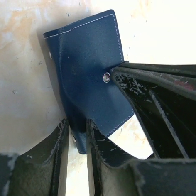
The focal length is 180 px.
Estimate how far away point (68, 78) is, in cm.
13.8
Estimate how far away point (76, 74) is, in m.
0.140
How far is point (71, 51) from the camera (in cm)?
13.4
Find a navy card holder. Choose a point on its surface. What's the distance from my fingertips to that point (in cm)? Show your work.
Where the fingertips would meet: at (76, 123), depth ~ 14.9 cm
Navy card holder: at (87, 74), depth ~ 14.5 cm
Forward = object depth - fingertip depth = 14.5 - 14.9 = -0.4 cm
Right of the fingertips ~ 0.8 cm
Down from the fingertips ~ -3.9 cm
Straight-line distance = sqrt(forward**2 + right**2 + down**2) = sqrt((-0.4)**2 + 0.8**2 + (-3.9)**2) = 4.0 cm
